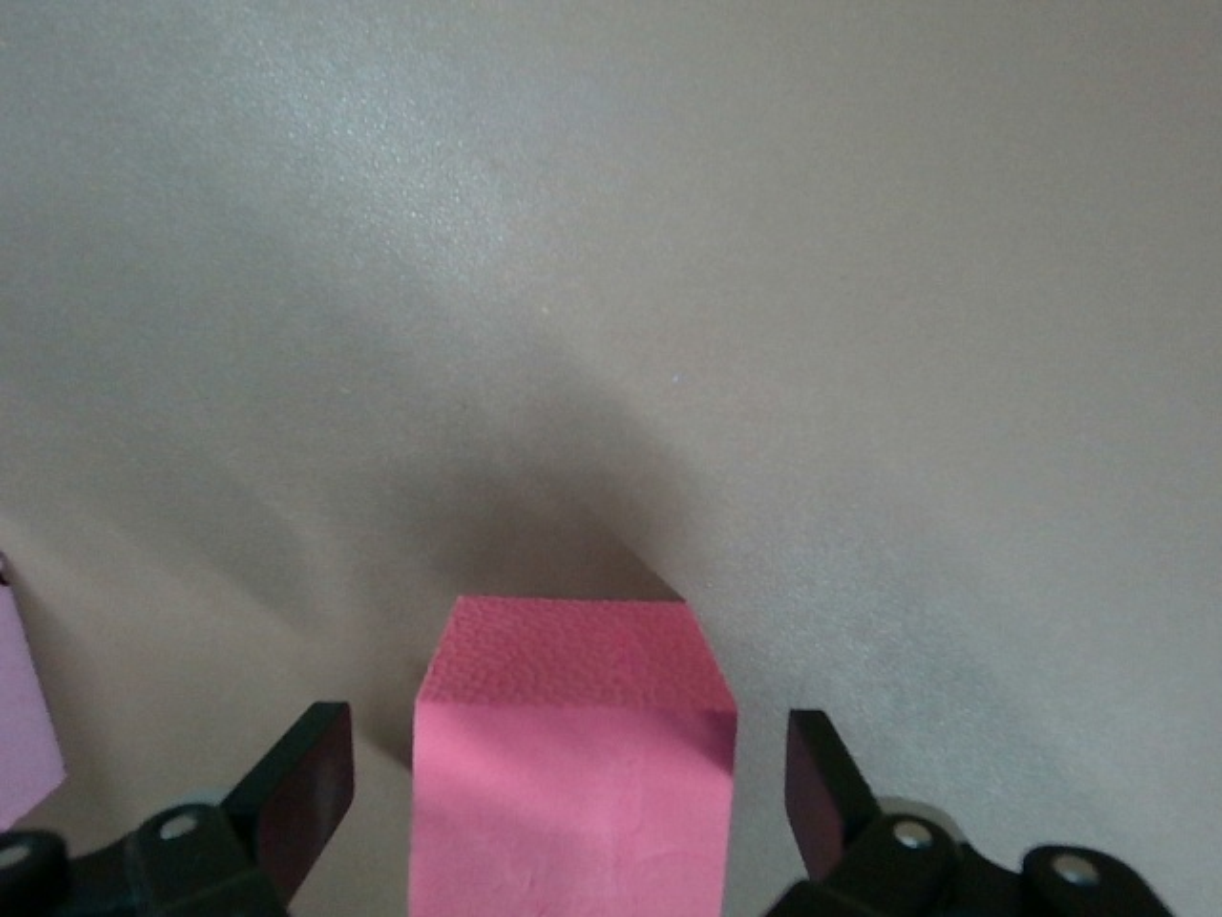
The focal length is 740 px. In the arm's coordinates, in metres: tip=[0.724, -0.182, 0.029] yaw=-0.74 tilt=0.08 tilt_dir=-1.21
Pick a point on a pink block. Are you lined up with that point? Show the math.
Pink block: at (575, 746)
Spot straight below the gripper: (570, 746)
Offset right in the picture ≈ 0.001 m
Offset up in the picture ≈ 0.015 m
Picture right, in the arm's axes = (cos(yaw), sin(yaw)) = (cos(-0.74), sin(-0.74)) = (0.738, -0.674)
Picture up, in the arm's axes = (-sin(yaw), cos(yaw)) = (0.674, 0.738)
Move = offset right · picture right + offset up · picture up = 0.001 · (0.738, -0.674) + 0.015 · (0.674, 0.738) = (0.011, 0.010) m
New position = tip + move = (0.724, -0.182) + (0.011, 0.010) = (0.735, -0.172) m
Length of the move = √(0.011² + 0.010²) = 0.015 m
Lined up (within 0.02 m)? 0.015 < 0.02, so yes
